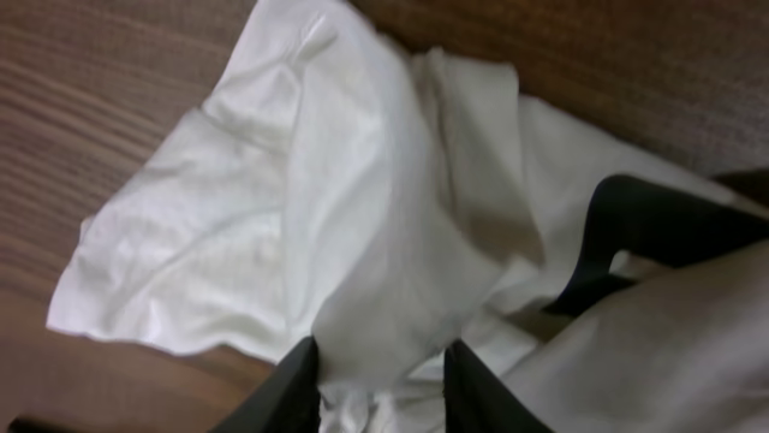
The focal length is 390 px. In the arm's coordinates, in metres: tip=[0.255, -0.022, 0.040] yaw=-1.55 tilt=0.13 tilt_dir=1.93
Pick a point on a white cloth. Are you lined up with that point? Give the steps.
White cloth: pixel (351, 208)
Spot straight below the gripper: (400, 242)
Error right in the image ≈ -0.014 m
Error up in the image ≈ 0.023 m
Image right, in the arm's axes = (cos(yaw), sin(yaw)) = (cos(-1.55), sin(-1.55)) = (0.021, -1.000)
Image up, in the arm's axes = (-sin(yaw), cos(yaw)) = (1.000, 0.021)
Move = error right · image right + error up · image up = -0.014 · (0.021, -1.000) + 0.023 · (1.000, 0.021) = (0.023, 0.014) m
Target = tip + move = (0.255, -0.022) + (0.023, 0.014) = (0.278, -0.008) m
Distance to move = √(0.023² + 0.014²) = 0.027 m
Lined up (within 0.02 m)? 0.027 ≥ 0.02, so no
